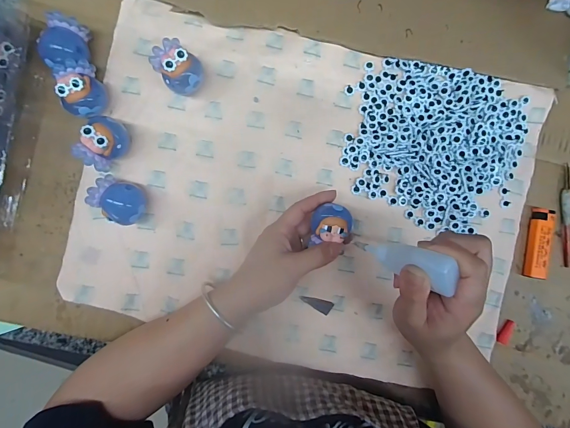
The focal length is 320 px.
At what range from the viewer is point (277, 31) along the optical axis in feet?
1.129

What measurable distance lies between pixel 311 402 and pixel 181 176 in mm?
256

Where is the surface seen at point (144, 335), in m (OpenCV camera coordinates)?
(-0.132, 0.113, 0.301)

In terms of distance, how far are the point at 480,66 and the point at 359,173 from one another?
0.181 m

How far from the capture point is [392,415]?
0.295 meters

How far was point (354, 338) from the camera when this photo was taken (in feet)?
1.189

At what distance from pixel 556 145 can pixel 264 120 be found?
1.139 ft

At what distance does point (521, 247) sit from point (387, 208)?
16.7 centimetres

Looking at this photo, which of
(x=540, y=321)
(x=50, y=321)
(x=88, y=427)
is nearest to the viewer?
(x=88, y=427)

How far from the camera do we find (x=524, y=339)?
1.229 feet

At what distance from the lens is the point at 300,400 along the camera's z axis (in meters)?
0.295

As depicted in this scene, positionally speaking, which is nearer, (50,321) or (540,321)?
(50,321)

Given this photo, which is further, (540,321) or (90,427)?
(540,321)

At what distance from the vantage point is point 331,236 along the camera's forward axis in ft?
1.002

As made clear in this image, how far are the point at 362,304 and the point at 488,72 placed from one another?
298 mm

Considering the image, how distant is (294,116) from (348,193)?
0.104 meters

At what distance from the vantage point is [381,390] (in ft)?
1.208

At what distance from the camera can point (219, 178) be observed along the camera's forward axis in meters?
0.347

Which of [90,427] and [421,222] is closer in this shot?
[90,427]

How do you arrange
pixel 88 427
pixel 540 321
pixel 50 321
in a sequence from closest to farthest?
pixel 88 427 → pixel 50 321 → pixel 540 321

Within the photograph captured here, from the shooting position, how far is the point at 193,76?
314 millimetres

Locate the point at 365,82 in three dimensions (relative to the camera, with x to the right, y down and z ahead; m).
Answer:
(0.090, -0.145, 0.356)

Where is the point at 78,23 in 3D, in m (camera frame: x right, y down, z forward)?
(-0.200, -0.185, 0.311)
